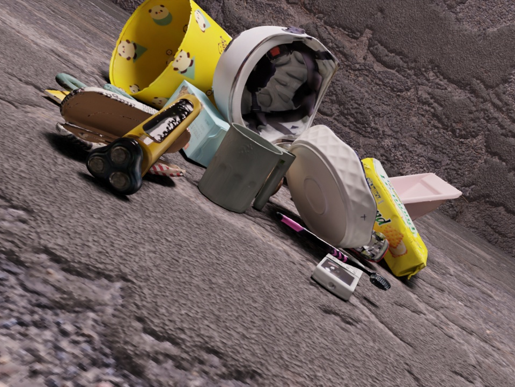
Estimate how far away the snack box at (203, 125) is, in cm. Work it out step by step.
Opposite edges: (166, 103), (220, 144)
Physical size across the line of sight ≈ 11.7 cm
Size in the image = √((220 − 166)² + (144 − 103)²) = 68 px
Focal length ≈ 490 px
Depth = focal length × physical size ÷ size in the image = 490 × 11.7 ÷ 68 = 84.3 cm
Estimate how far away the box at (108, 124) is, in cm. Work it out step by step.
Opposite edges: (61, 102), (179, 149)
Physical size across the line of sight ≈ 15.5 cm
Size in the image = √((179 − 61)² + (149 − 102)²) = 127 px
Depth = focal length × physical size ÷ size in the image = 490 × 15.5 ÷ 127 = 59.8 cm
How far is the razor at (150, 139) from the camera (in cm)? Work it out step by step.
Opposite edges: (88, 171), (200, 104)
Physical size across the line of sight ≈ 14.9 cm
Size in the image = √((200 − 88)² + (171 − 104)²) = 131 px
Depth = focal length × physical size ÷ size in the image = 490 × 14.9 ÷ 131 = 55.7 cm
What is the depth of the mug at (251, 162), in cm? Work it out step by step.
Opposite edges: (263, 137), (223, 208)
Physical size across the line of sight ≈ 11.8 cm
Size in the image = √((263 − 223)² + (208 − 137)²) = 81 px
Depth = focal length × physical size ÷ size in the image = 490 × 11.8 ÷ 81 = 71.4 cm
